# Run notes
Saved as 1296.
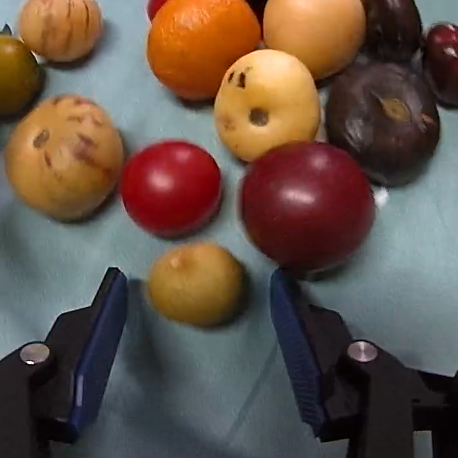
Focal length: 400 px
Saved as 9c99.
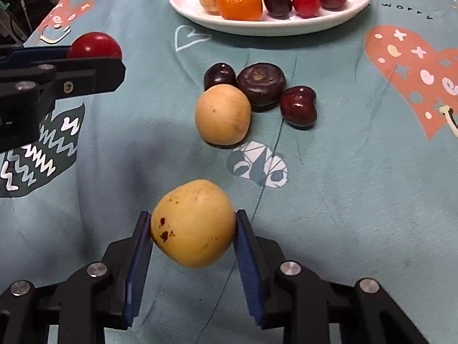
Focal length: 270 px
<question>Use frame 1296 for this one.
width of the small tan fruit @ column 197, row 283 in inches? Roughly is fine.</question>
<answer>1in</answer>
